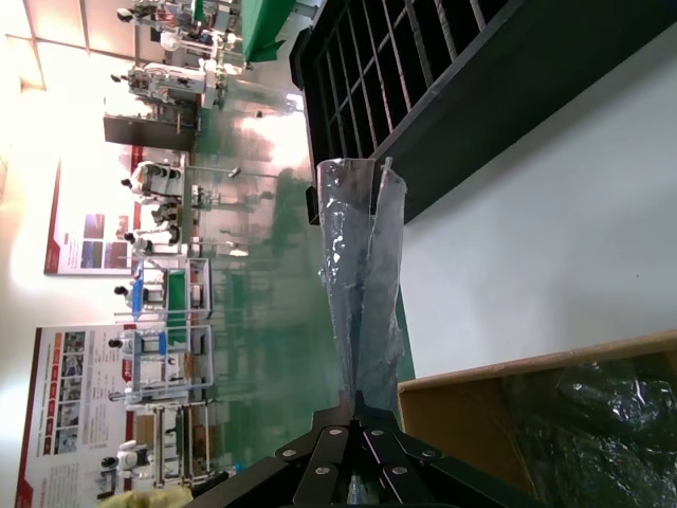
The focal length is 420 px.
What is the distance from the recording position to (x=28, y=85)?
6705 millimetres

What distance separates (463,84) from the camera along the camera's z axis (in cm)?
38.1

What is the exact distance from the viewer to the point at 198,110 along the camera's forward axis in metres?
6.81

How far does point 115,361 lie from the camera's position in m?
6.28

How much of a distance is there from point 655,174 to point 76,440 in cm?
741.1

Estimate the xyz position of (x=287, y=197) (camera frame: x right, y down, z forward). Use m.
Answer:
(-0.435, -0.489, 3.730)

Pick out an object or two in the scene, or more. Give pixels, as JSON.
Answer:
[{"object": "packaging", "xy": [362, 266]}]

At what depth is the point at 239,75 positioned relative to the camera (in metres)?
5.27

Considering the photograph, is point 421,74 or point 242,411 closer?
point 421,74

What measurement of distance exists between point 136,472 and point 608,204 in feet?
23.28

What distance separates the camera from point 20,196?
20.925ft

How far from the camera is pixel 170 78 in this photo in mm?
5698

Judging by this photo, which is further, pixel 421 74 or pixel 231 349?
pixel 231 349

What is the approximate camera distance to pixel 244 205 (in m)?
4.95

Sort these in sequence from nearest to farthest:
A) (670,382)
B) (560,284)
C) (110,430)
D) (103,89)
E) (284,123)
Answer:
(670,382)
(560,284)
(284,123)
(110,430)
(103,89)

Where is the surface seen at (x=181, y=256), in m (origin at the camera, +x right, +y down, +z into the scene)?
(-2.365, 0.071, 6.353)

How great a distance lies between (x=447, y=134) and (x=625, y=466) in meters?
0.35

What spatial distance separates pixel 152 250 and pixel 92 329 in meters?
1.51
